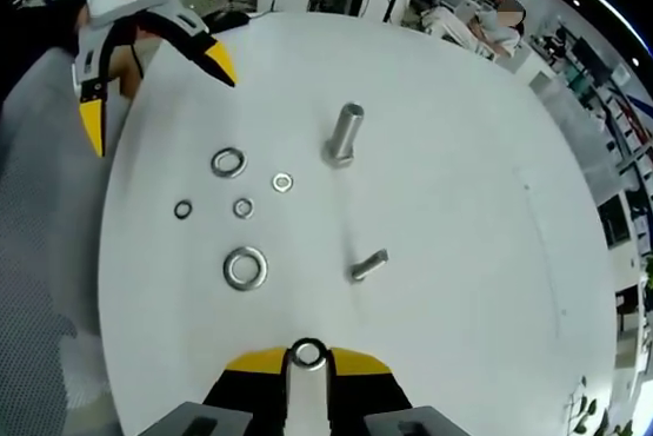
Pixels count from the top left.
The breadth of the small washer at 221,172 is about 0.033 metres.
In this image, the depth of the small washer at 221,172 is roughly 0.220 metres.
